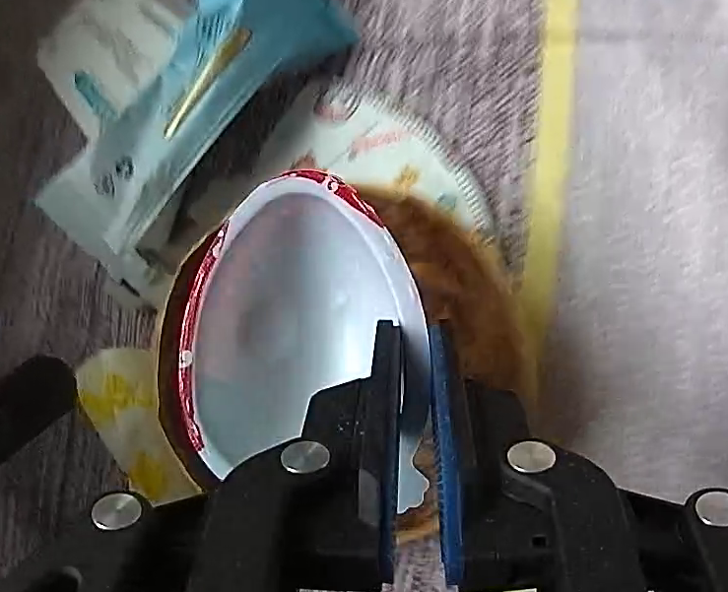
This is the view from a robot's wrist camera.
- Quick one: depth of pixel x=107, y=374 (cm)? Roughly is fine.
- The camera is 19 cm from pixel x=107, y=374.
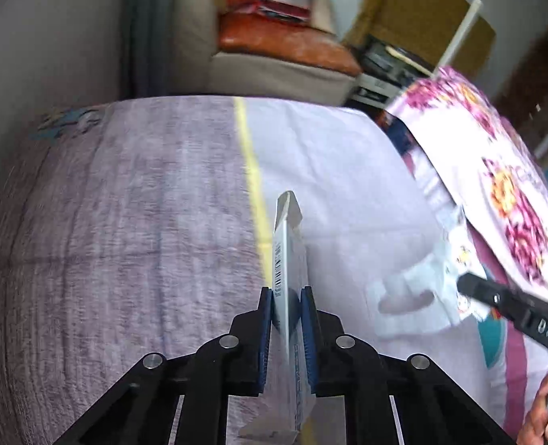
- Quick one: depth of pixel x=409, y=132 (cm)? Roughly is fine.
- The camera is 65 cm from pixel x=409, y=132.
